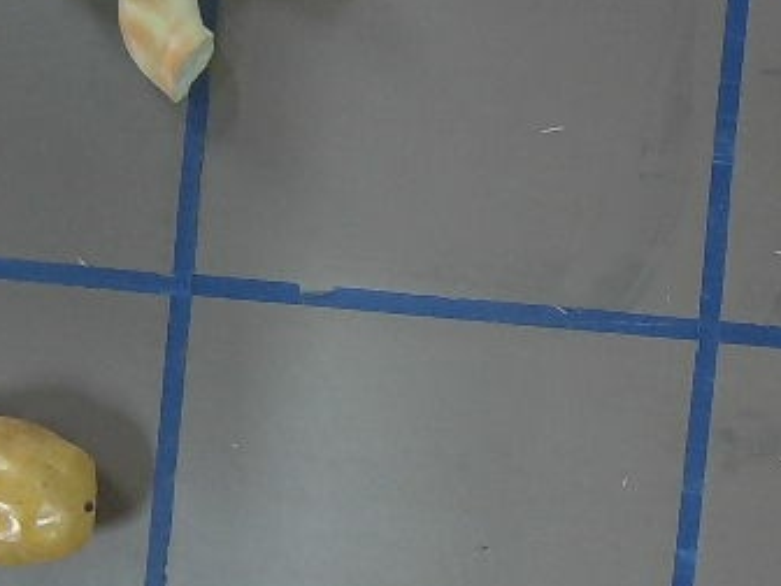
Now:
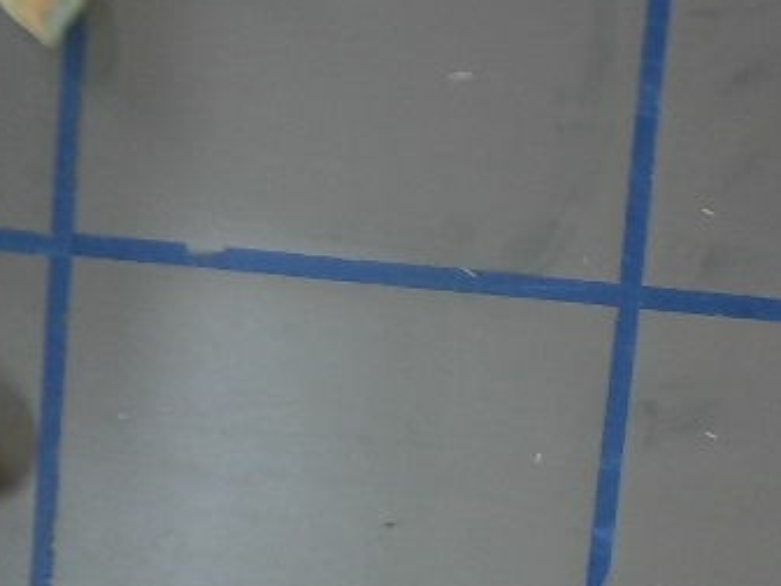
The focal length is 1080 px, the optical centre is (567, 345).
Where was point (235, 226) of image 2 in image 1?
[344, 268]
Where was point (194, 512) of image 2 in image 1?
[299, 536]
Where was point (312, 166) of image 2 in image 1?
[416, 212]
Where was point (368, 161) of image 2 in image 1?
[468, 208]
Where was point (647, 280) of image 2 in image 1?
[725, 315]
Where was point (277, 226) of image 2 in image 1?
[383, 268]
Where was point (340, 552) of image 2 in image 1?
[437, 573]
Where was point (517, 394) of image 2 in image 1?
[604, 422]
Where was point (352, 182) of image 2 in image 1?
[452, 227]
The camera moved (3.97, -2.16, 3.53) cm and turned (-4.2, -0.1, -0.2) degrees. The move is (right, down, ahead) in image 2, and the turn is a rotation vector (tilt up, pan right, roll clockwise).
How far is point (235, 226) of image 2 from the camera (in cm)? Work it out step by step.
In image 1: (344, 268)
Lens distortion: small
With the camera's turn undone = (344, 268) rotated by (4.2, 0.1, 0.2) degrees = (345, 187)
Disparity in x = 345 - 235 = 110 px
Pixels from centre = 345 - 567 = -222 px
Depth = (focal length × move right - pixels from centre × move ahead) / disparity = (1080 × 3.97 - (-222) × 3.53) / 110 = (4287.6 - (-783.66)) / 110 = 5071.26 / 110 = 46.1 cm
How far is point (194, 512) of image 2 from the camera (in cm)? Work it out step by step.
In image 1: (299, 536)
Lens distortion: small
With the camera's turn undone = (299, 536) rotated by (4.2, 0.1, 0.2) degrees = (303, 454)
Disparity in x = 303 - 194 = 109 px
Pixels from centre = 303 - 567 = -264 px
Depth = (focal length × move right - pixels from centre × move ahead) / disparity = (1080 × 3.97 - (-264) × 3.53) / 109 = (4287.6 - (-931.92)) / 109 = 5219.52 / 109 = 47.9 cm
